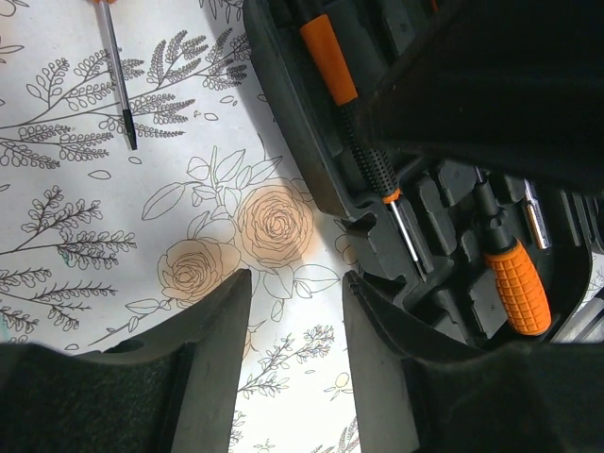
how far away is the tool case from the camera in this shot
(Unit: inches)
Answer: 7.8in.
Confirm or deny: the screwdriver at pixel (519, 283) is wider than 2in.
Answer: No.
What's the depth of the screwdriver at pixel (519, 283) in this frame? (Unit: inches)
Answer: 8.0in.
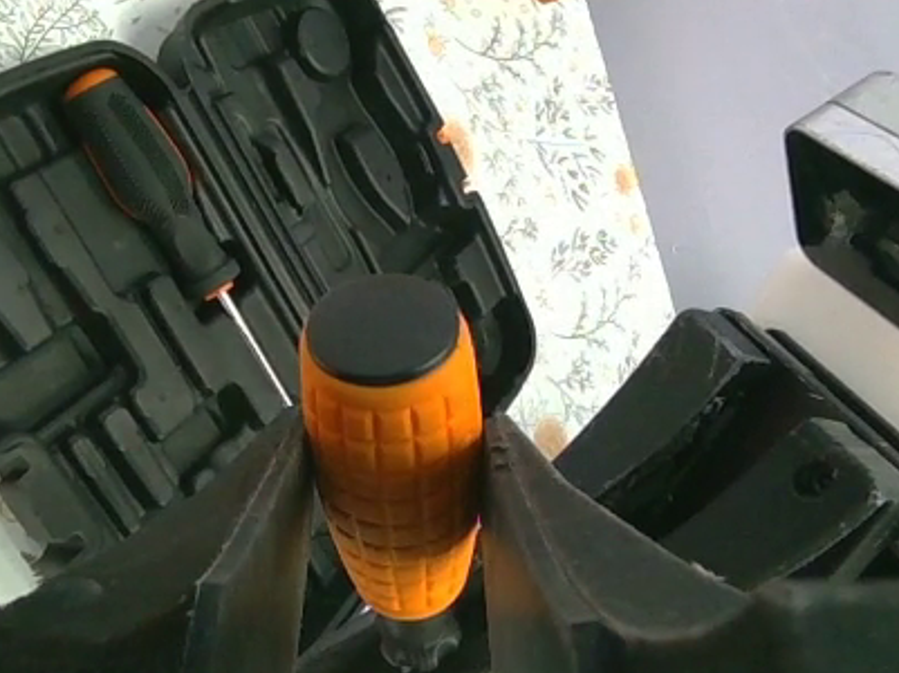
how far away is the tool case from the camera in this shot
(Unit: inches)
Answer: 11.7in.
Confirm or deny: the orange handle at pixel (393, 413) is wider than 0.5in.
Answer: Yes.
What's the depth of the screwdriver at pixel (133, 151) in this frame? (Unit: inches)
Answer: 13.0in.
